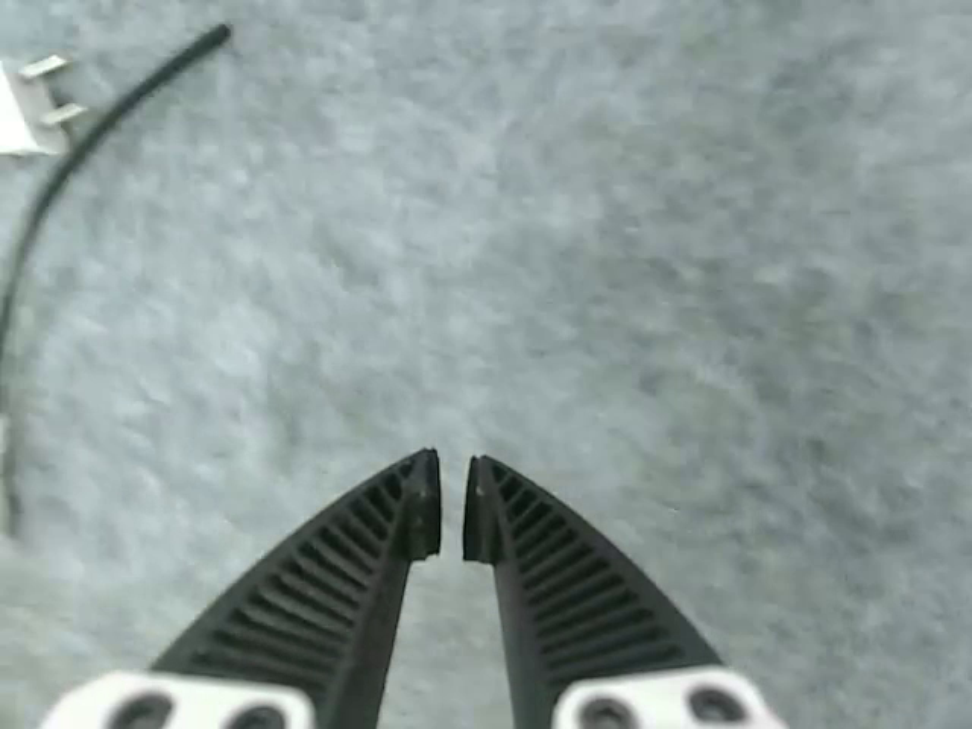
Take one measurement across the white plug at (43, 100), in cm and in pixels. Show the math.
Real span ≈ 2.8 cm
Edges: (43, 59), (43, 154)
Span in the image = 154 - 59 = 95 px
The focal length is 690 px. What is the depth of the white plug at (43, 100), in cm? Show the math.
Distance = focal length * real span / span in the image = 690 * 2.8 / 95 = 20.3 cm
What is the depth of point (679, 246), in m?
0.187
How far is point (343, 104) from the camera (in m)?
0.193
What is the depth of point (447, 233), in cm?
19.3
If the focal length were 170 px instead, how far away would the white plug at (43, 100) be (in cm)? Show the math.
Distance = focal length * real span / span in the image = 170 * 2.8 / 95 = 5.0 cm
